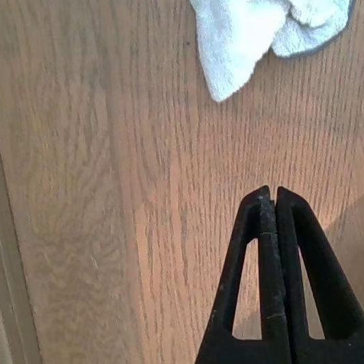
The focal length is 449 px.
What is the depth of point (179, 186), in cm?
48.8
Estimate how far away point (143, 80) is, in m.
0.44
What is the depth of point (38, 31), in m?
0.42
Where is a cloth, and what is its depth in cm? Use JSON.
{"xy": [269, 24], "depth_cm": 36.6}
